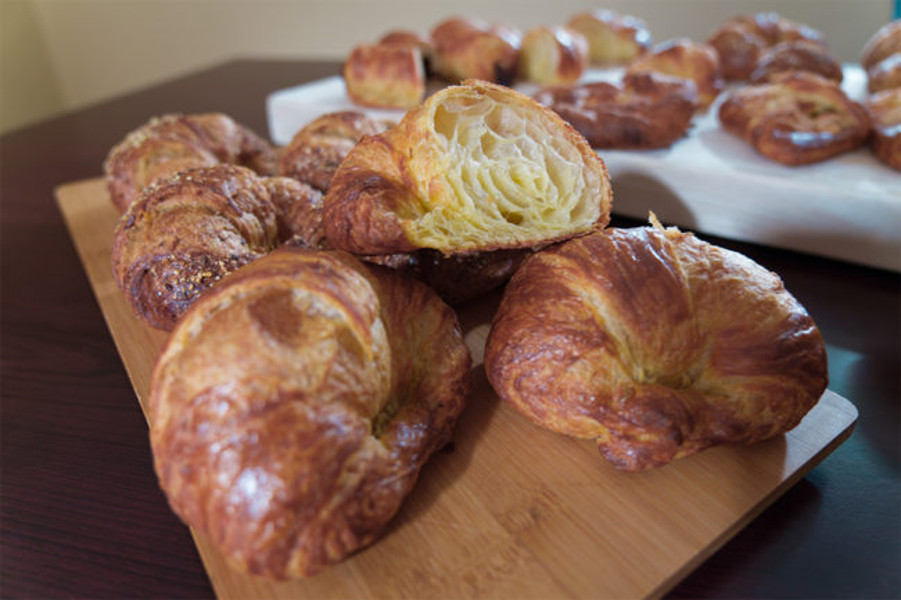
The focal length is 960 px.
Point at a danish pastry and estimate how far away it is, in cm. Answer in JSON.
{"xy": [654, 347], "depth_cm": 35.4}
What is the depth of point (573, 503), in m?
0.345
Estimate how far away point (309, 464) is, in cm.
30.8
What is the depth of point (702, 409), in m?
0.348
